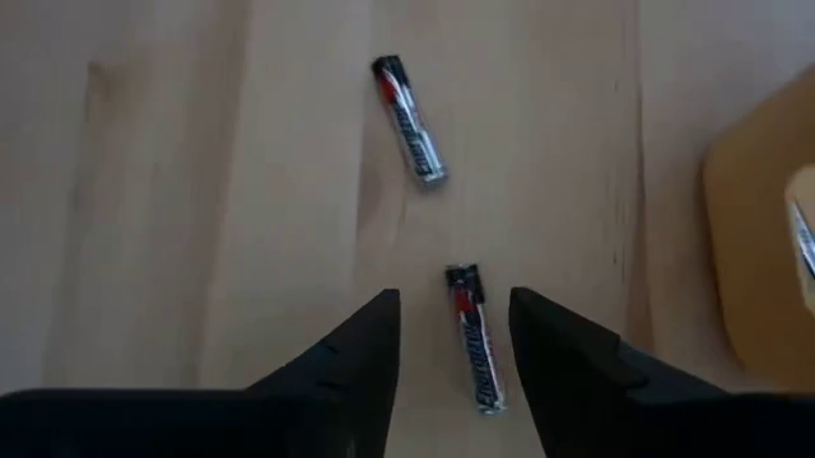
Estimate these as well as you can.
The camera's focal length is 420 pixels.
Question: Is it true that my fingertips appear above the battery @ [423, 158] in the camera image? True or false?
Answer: false

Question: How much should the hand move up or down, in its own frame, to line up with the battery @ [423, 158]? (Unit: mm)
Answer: 32 up

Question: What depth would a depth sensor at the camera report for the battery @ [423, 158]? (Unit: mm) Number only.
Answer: 127

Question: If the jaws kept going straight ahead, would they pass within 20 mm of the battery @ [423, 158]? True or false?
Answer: false

